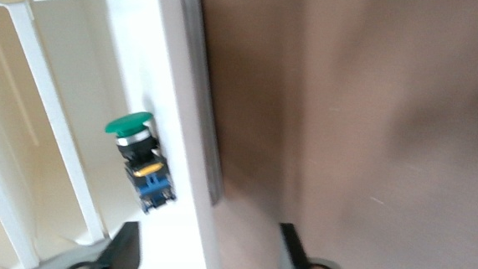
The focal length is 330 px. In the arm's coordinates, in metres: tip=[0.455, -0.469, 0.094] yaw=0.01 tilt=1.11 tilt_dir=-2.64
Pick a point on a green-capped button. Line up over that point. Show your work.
Green-capped button: pixel (130, 125)
Where the gripper would land: (348, 180)
Error right in the picture ≈ -0.139 m
Error up in the picture ≈ 0.003 m
Picture right, in the arm's axes = (cos(yaw), sin(yaw)) = (cos(0.01), sin(0.01)) = (1.000, 0.010)
Picture up, in the arm's axes = (-sin(yaw), cos(yaw)) = (-0.010, 1.000)
Move = error right · picture right + error up · picture up = -0.139 · (1.000, 0.010) + 0.003 · (-0.010, 1.000) = (-0.139, 0.002) m
New position = tip + move = (0.455, -0.469) + (-0.139, 0.002) = (0.316, -0.467) m
Length of the move = √((-0.139)² + 0.002²) = 0.139 m
Lined up to begin with (within 0.02 m)? 0.139 ≥ 0.02, so no
